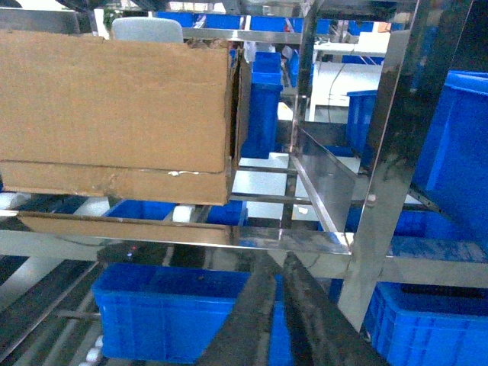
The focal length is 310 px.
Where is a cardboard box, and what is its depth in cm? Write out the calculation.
Location: (119, 118)
Edge pixels: (115, 196), (126, 41)
Size in the image = √((126 - 115)² + (196 - 41)²) = 155 px
True size ≈ 18.1 cm
Distance = focal length · true size / size in the image = 310 · 18.1 / 155 = 36.2 cm
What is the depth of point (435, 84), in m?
0.25
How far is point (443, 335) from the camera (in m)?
0.58
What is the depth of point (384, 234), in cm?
31.1
